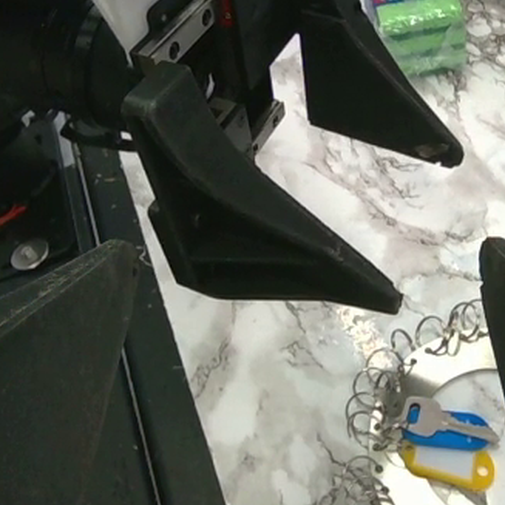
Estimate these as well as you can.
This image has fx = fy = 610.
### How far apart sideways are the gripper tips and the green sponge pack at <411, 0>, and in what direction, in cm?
Right 8.1 cm

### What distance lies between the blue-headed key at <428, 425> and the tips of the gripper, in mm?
227 mm

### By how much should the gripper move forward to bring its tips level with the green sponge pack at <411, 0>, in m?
0.370 m

